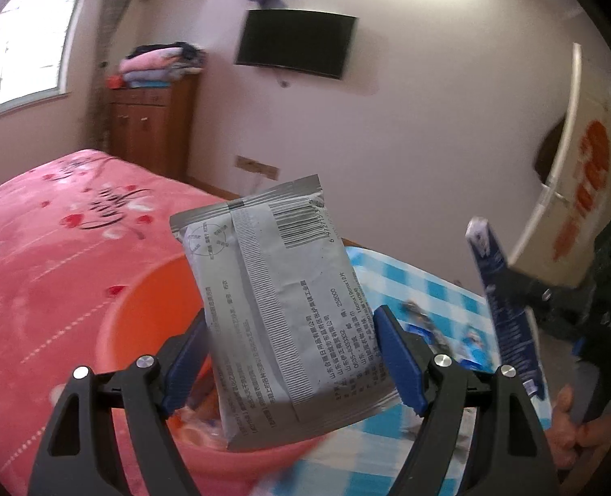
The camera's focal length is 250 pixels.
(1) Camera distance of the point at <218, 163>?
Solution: 1.741 m
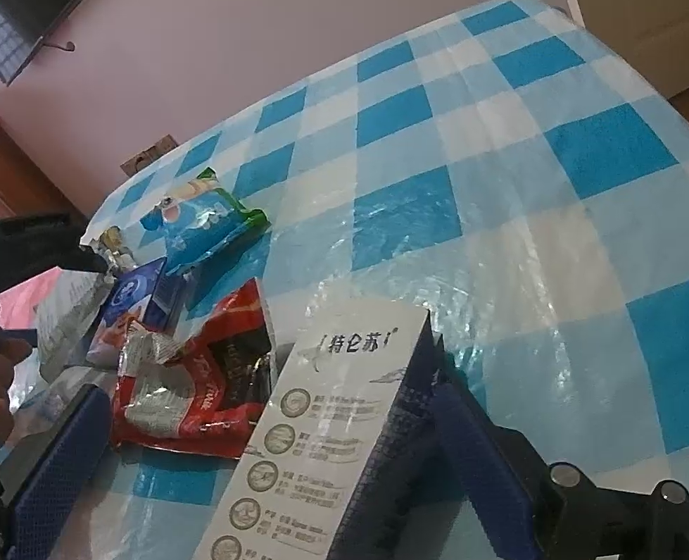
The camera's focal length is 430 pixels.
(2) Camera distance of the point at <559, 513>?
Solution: 0.069 m
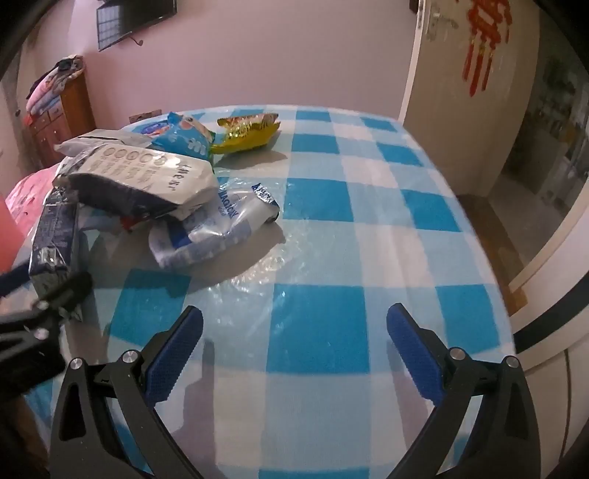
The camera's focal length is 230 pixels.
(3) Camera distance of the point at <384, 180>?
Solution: 0.219 m
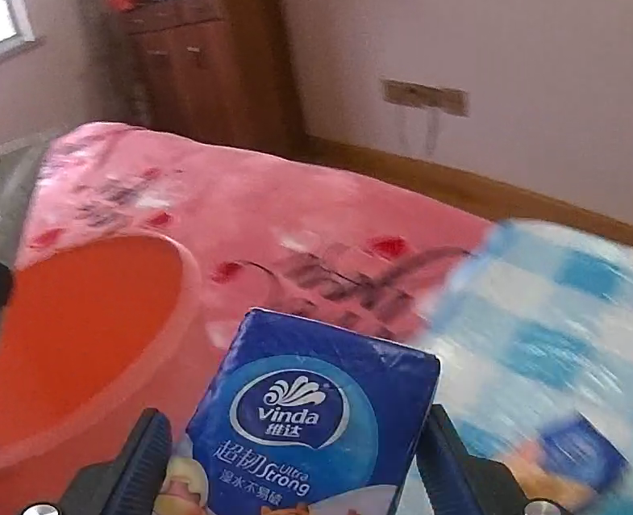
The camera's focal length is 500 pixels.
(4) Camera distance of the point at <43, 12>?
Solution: 2.116 m
